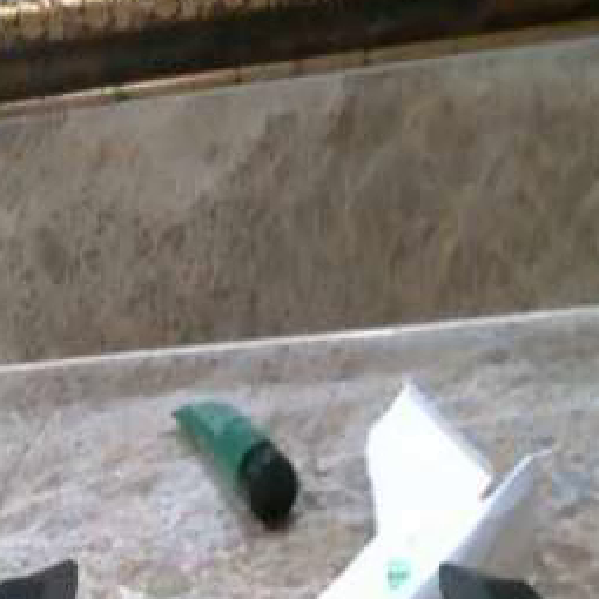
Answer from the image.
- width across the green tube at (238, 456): 2.9 cm
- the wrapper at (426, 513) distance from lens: 29.6 cm
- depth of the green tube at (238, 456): 35.2 cm
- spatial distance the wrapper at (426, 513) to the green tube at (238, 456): 9.2 cm
